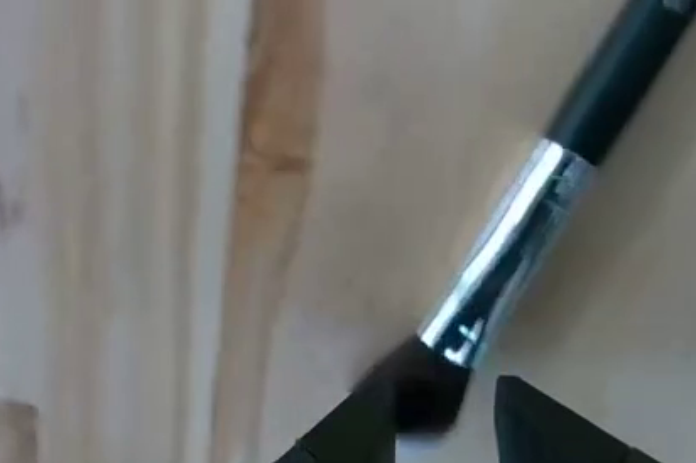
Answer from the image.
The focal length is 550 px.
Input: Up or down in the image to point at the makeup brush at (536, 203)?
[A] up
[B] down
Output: A
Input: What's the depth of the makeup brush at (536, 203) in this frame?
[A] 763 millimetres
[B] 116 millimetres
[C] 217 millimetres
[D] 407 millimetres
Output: B
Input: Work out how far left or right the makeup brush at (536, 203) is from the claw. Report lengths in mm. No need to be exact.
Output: 18 millimetres right.
